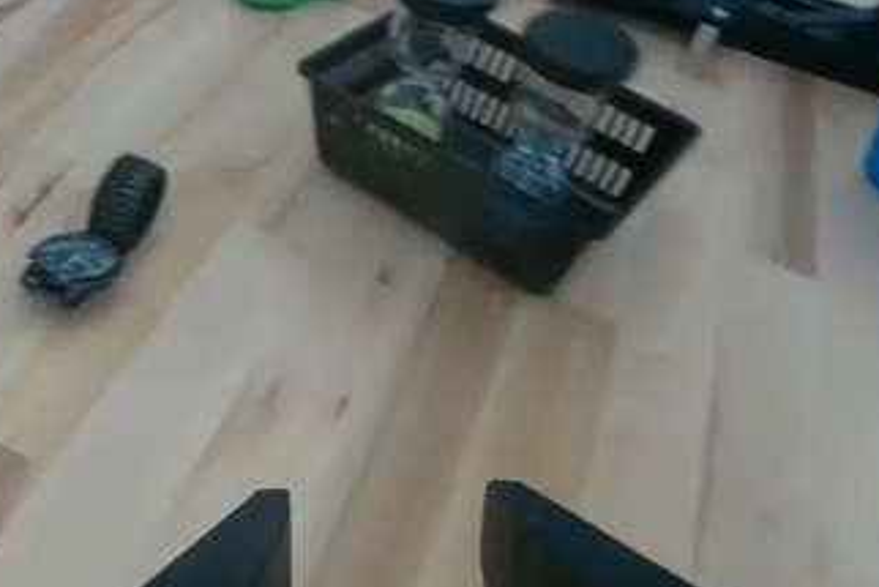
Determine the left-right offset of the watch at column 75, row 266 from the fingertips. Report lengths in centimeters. 10.4 centimeters to the left, roughly.
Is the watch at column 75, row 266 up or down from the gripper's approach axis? It's down in the gripper's frame.
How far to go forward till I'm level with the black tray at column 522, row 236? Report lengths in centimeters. Approximately 27.3 centimeters.
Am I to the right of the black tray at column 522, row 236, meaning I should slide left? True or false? False
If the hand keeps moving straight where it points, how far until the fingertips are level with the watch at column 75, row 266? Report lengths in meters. 0.239 meters.
